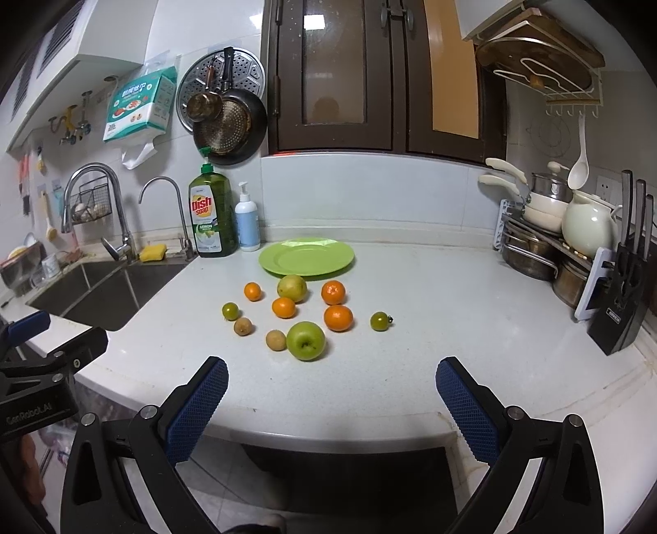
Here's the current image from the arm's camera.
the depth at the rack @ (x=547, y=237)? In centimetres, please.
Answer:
~45.1 centimetres
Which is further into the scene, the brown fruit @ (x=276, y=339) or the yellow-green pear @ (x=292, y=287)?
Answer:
The yellow-green pear
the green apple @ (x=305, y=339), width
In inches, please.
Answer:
~1.9 inches
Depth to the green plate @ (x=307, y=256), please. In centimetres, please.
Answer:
~61.4 centimetres
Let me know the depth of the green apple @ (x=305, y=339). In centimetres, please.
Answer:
~30.3 centimetres
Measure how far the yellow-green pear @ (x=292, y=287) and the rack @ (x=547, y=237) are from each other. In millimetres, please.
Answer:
~615 millimetres
